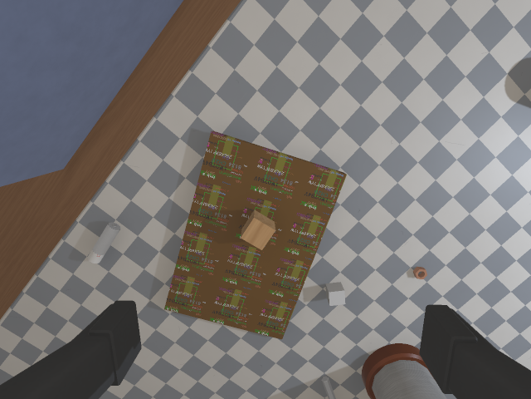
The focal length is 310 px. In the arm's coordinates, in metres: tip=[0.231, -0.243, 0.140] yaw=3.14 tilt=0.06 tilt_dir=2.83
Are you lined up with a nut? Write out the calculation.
Nut: at (421, 274)
Going straight down, the gripper lands at: (266, 178)
Offset right in the picture ≈ 0.186 m
Offset up in the picture ≈ -0.123 m
Picture right, in the arm's axes = (cos(yaw), sin(yaw)) = (cos(3.14), sin(3.14)) = (-1.000, 0.002)
Picture up, in the arm's axes = (-sin(yaw), cos(yaw)) = (-0.002, -1.000)
Move = offset right × picture right + offset up × picture up = 0.186 × (-1.000, 0.002) + (-0.123) × (-0.002, -1.000) = (-0.186, 0.123) m
Target = tip + move = (0.231, -0.243) + (-0.186, 0.123) = (0.045, -0.120) m
Distance to move = √((-0.186)² + 0.123²) = 0.223 m
Lined up (within 0.02 m)? 0.223 ≥ 0.02, so no
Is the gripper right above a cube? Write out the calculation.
Cube: at (258, 230)
Going straight down, the gripper lands at: (266, 178)
Offset right in the picture ≈ -0.009 m
Offset up in the picture ≈ -0.048 m
Picture right, in the arm's axes = (cos(yaw), sin(yaw)) = (cos(3.14), sin(3.14)) = (-1.000, 0.002)
Picture up, in the arm's axes = (-sin(yaw), cos(yaw)) = (-0.002, -1.000)
Move = offset right × picture right + offset up × picture up = -0.009 × (-1.000, 0.002) + (-0.048) × (-0.002, -1.000) = (0.009, 0.048) m
Target = tip + move = (0.231, -0.243) + (0.009, 0.048) = (0.240, -0.195) m
Distance to move = √(0.009² + 0.048²) = 0.049 m
Lined up (within 0.02 m)? 0.049 ≥ 0.02, so no
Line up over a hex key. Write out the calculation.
Hex key: at (328, 387)
Going straight down, the gripper lands at: (266, 178)
Offset right in the picture ≈ 0.078 m
Offset up in the picture ≈ -0.284 m
Picture right, in the arm's axes = (cos(yaw), sin(yaw)) = (cos(3.14), sin(3.14)) = (-1.000, 0.002)
Picture up, in the arm's axes = (-sin(yaw), cos(yaw)) = (-0.002, -1.000)
Move = offset right × picture right + offset up × picture up = 0.078 × (-1.000, 0.002) + (-0.284) × (-0.002, -1.000) = (-0.077, 0.284) m
Target = tip + move = (0.231, -0.243) + (-0.077, 0.284) = (0.154, 0.041) m
Distance to move = √((-0.077)² + 0.284²) = 0.294 m
Lined up already (within 0.02 m)? 0.294 ≥ 0.02, so no
